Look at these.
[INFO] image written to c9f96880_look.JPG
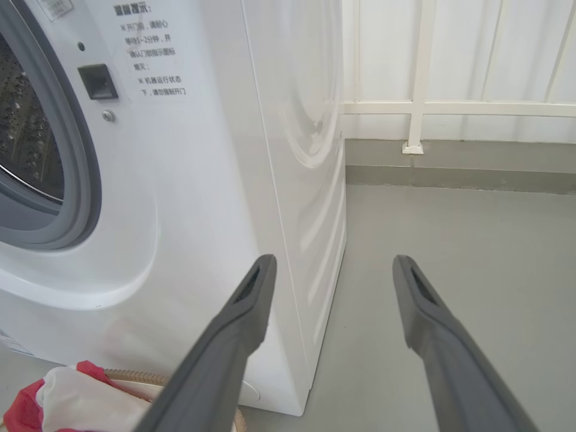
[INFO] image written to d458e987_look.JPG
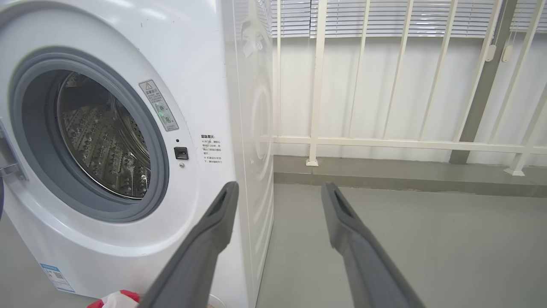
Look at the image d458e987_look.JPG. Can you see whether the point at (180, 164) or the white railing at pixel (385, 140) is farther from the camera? The white railing at pixel (385, 140)
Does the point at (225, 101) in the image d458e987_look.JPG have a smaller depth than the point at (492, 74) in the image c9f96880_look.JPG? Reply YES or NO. YES
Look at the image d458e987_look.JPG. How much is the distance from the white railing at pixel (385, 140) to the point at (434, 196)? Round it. 15 in
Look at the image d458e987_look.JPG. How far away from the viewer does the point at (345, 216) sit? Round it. 3 in
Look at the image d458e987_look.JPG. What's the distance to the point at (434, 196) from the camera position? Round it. 41 in
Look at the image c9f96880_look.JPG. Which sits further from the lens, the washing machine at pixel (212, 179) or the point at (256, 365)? The point at (256, 365)
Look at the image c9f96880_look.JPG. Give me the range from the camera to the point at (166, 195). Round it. 9 in
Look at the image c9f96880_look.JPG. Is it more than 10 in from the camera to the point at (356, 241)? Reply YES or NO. YES
